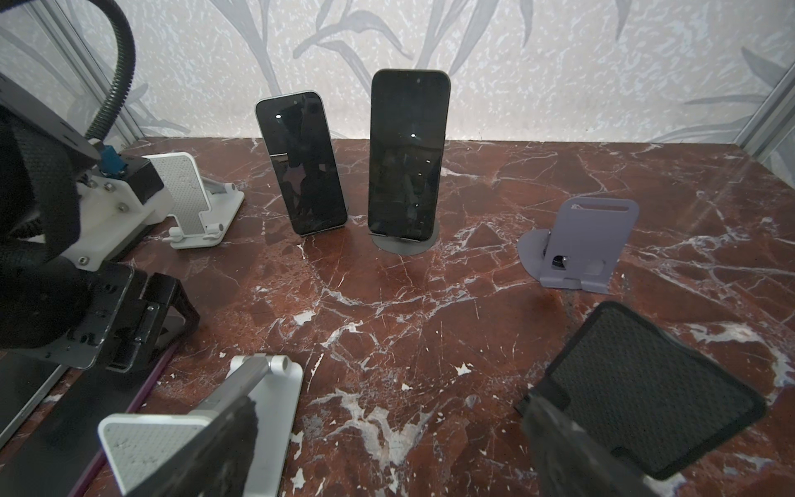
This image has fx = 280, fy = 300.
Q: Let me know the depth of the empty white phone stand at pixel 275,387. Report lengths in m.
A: about 0.227 m
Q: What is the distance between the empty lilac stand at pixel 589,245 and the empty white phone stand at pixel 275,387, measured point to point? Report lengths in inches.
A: about 11.4 in
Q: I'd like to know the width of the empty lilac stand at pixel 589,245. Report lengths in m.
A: about 0.100 m
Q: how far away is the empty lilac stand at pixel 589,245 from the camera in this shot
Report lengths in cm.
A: about 24.7 cm
